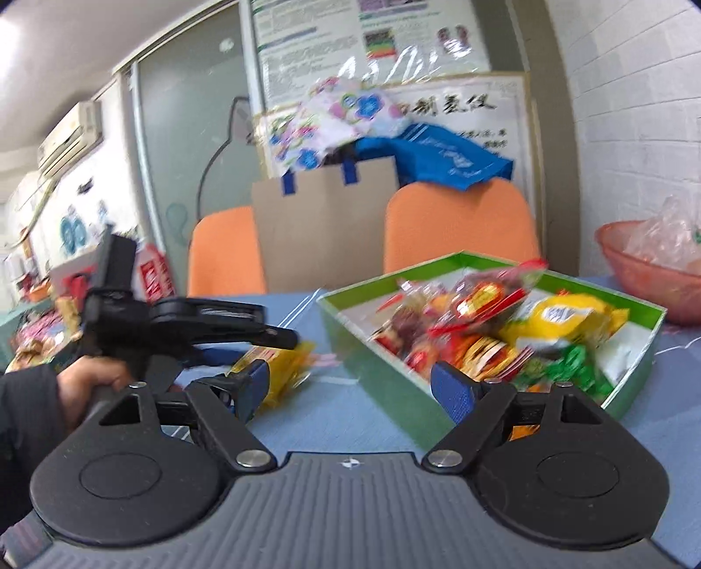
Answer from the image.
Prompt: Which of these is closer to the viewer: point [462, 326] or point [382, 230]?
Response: Looking at point [462, 326] and point [382, 230], what sits nearer the lens is point [462, 326].

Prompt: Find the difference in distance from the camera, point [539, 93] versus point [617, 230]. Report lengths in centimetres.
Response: How much farther point [539, 93] is than point [617, 230] from the camera: 42 centimeters.

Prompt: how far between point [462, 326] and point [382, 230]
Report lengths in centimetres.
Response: The distance separating point [462, 326] and point [382, 230] is roughly 64 centimeters.

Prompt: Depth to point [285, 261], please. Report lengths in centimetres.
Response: The camera depth at point [285, 261] is 91 centimeters.

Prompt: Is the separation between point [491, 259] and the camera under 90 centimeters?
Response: yes

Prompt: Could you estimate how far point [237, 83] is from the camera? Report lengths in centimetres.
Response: Looking through the camera, point [237, 83] is about 103 centimeters away.

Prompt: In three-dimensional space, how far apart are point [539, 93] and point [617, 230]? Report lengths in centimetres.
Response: The segment joining point [539, 93] and point [617, 230] has a length of 69 centimeters.

